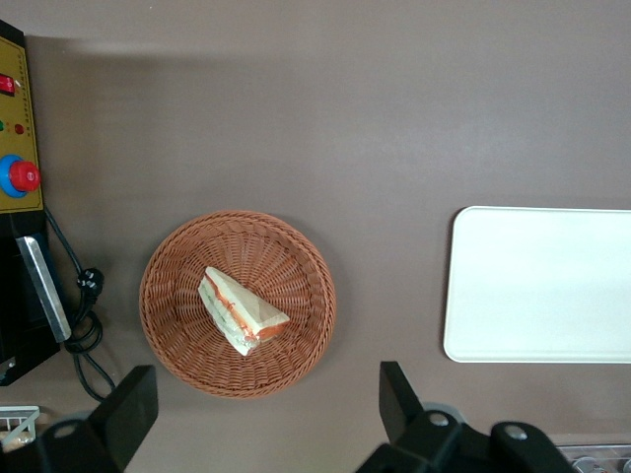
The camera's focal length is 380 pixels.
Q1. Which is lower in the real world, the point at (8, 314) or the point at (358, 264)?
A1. The point at (358, 264) is lower.

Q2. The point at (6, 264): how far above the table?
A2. It's 8.1 cm up.

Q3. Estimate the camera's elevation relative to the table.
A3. The camera is at 60.8 cm.

